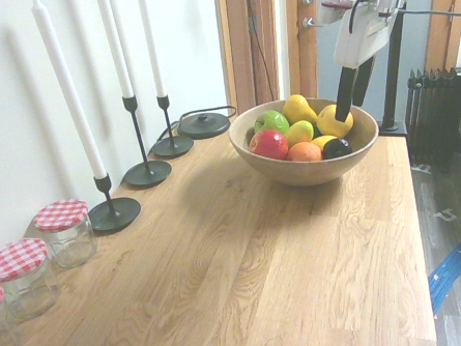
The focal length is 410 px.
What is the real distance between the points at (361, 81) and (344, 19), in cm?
17.7
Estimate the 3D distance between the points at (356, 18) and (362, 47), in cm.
4.1
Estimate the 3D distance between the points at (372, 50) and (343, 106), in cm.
9.6
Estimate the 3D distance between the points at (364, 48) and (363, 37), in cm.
2.6
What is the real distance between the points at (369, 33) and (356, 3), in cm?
6.8
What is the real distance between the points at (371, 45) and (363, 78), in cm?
10.0
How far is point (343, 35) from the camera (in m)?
0.56
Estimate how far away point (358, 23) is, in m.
0.55
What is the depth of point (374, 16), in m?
0.58
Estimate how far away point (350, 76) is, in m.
0.62
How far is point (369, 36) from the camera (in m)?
0.59
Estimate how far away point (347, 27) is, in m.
0.56
